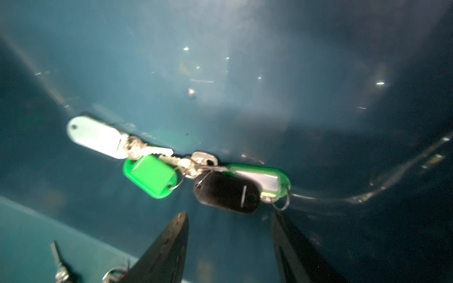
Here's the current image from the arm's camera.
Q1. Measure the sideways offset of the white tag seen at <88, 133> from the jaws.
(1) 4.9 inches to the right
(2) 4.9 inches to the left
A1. (2) 4.9 inches to the left

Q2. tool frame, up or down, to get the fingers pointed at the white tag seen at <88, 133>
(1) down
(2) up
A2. (2) up

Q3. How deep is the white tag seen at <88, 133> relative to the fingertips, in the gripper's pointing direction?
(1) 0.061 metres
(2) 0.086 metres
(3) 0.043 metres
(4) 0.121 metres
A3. (1) 0.061 metres

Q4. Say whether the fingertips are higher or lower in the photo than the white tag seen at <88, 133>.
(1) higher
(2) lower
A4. (2) lower

